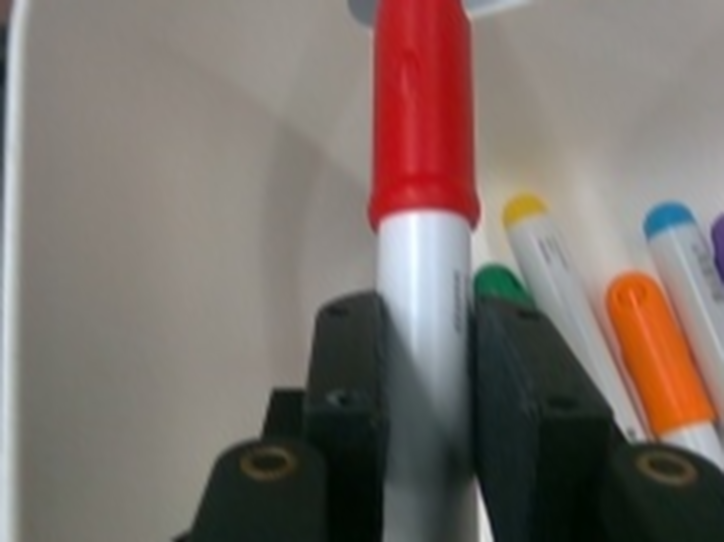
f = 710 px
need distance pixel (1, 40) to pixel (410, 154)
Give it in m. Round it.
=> 1.41 m
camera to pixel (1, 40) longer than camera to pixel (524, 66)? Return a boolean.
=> true
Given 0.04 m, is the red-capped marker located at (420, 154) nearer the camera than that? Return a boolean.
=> false
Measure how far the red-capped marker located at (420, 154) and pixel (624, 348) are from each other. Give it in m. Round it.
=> 0.13 m
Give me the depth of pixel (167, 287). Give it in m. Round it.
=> 0.13 m
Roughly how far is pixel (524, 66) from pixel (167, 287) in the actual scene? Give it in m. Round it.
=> 0.11 m
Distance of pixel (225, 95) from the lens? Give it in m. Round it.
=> 0.16 m
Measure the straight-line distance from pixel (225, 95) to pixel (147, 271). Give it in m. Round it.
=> 0.05 m
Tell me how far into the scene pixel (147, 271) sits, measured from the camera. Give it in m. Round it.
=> 0.12 m
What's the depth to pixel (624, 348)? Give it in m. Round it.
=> 0.20 m
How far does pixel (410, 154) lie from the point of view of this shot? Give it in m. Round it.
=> 0.10 m
